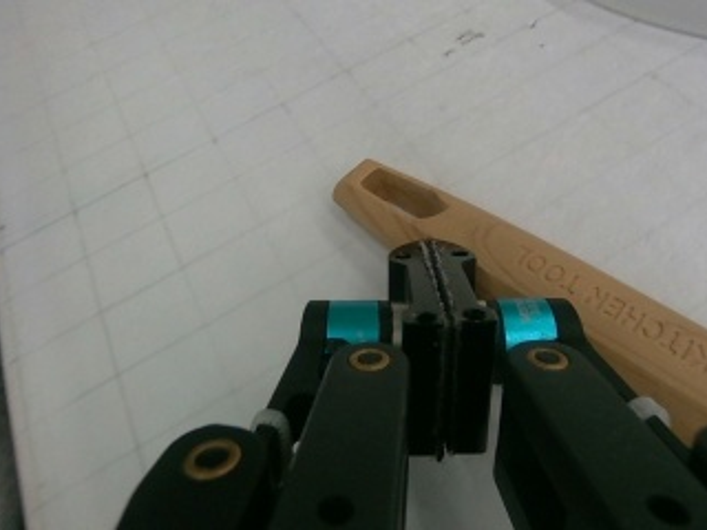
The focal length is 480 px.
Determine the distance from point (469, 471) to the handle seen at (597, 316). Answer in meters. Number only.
0.038

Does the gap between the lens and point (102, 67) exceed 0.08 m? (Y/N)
Y.

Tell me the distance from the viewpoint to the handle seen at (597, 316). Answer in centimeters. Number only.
8.6

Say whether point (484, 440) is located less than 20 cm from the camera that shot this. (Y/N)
Y.

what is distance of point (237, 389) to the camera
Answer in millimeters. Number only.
112

